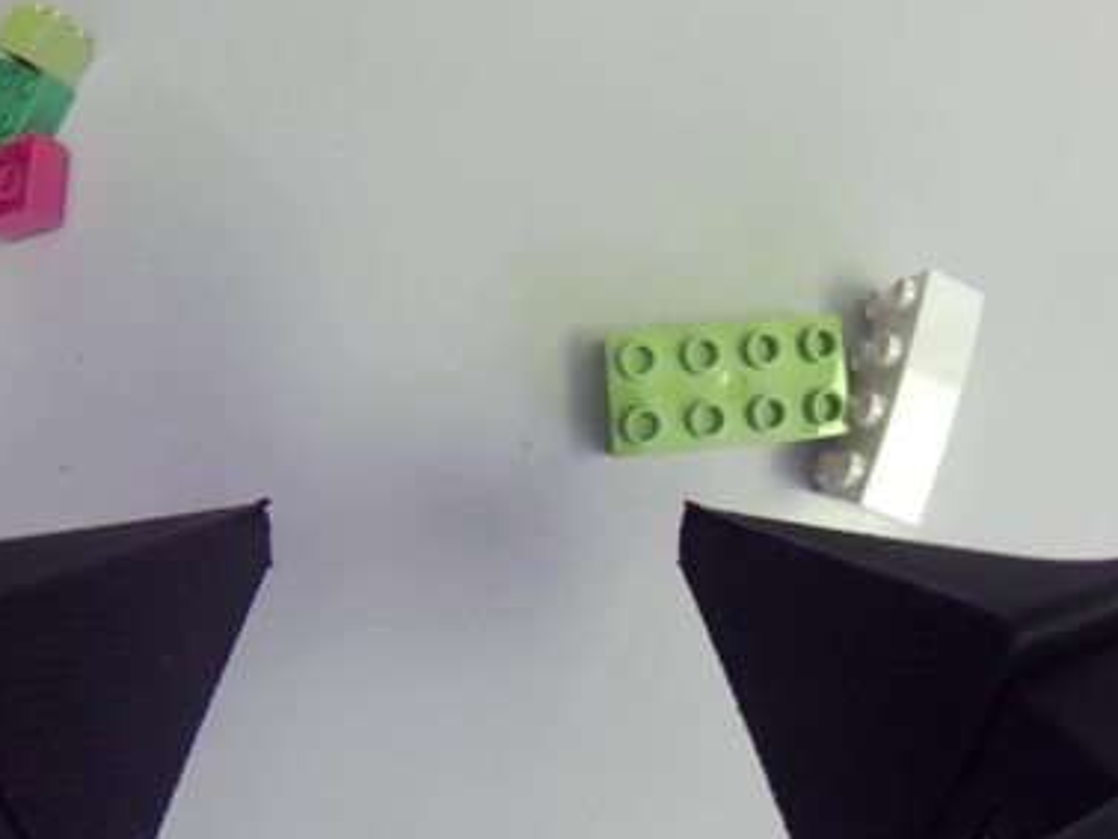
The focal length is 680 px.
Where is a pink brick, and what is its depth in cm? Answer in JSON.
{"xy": [25, 164], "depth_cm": 19.9}
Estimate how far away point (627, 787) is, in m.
0.165
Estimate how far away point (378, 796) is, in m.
0.173
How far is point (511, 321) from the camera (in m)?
0.185
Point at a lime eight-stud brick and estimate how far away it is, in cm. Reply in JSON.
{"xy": [719, 383], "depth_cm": 15.7}
